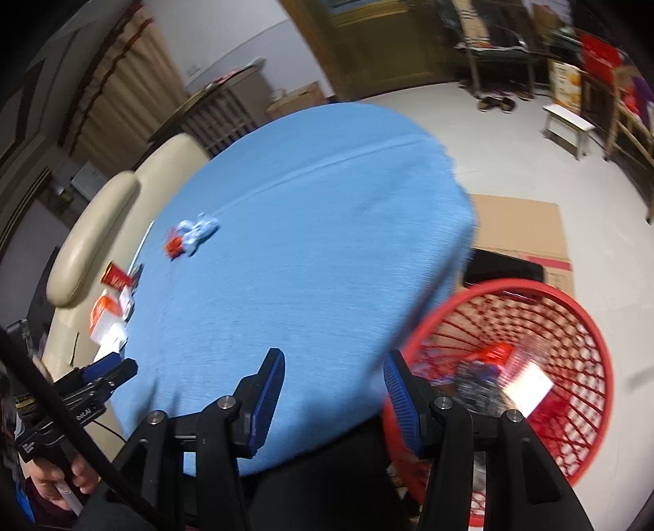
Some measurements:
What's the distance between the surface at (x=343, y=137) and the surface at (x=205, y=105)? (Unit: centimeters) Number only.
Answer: 206.4
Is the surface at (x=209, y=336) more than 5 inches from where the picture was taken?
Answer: Yes
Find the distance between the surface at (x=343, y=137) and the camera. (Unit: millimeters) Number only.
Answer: 389
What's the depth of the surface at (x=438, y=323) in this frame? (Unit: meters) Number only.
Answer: 0.227
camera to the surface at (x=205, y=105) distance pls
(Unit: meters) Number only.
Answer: 1.537
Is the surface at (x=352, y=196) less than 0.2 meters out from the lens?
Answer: No
